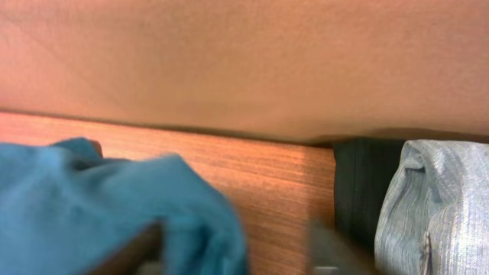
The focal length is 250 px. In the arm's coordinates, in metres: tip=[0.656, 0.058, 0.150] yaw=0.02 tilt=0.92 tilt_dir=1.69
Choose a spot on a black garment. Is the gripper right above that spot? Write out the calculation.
Black garment: at (367, 156)
Spot straight below the gripper: (262, 252)
Offset right in the image ≈ 0.098 m
Offset up in the image ≈ 0.074 m
Image right, in the arm's axes = (cos(yaw), sin(yaw)) = (cos(0.02), sin(0.02)) = (1.000, 0.020)
Image up, in the arm's axes = (-sin(yaw), cos(yaw)) = (-0.020, 1.000)
Move = offset right × image right + offset up × image up = 0.098 × (1.000, 0.020) + 0.074 × (-0.020, 1.000) = (0.097, 0.076) m
Target = tip + move = (0.656, 0.058) + (0.097, 0.076) = (0.753, 0.134) m
Distance to move = √(0.097² + 0.076²) = 0.123 m
Lined up (within 0.02 m)? 0.123 ≥ 0.02, so no
